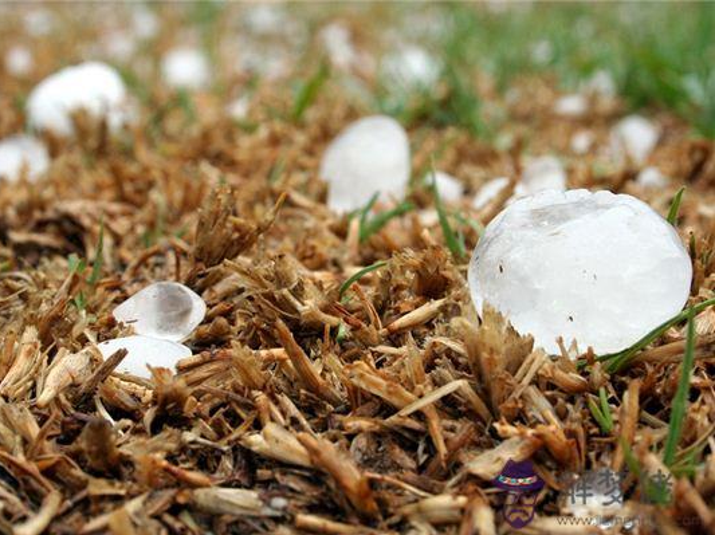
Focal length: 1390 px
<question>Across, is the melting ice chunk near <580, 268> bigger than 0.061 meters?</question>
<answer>no</answer>
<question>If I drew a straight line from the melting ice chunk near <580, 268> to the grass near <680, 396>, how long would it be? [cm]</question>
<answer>Somewhere around 3.3 centimeters.</answer>
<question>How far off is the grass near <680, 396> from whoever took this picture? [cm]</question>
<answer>Maybe 23.4 centimeters.</answer>
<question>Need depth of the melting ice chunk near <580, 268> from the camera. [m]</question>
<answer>Looks like 0.255 meters.</answer>
